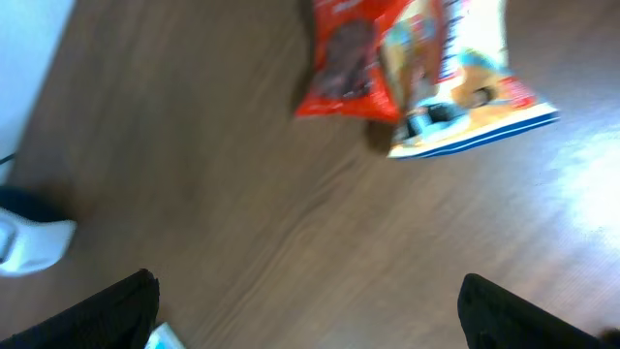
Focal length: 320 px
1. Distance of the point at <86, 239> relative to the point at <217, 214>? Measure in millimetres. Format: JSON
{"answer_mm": 225}
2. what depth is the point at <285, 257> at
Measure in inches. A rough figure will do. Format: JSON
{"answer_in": 15}
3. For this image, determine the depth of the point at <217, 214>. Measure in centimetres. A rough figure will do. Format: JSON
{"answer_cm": 41}
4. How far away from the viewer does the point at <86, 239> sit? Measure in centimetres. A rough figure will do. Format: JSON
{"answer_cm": 46}
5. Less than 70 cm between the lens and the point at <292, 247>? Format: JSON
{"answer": true}
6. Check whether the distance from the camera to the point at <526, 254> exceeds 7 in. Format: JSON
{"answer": true}
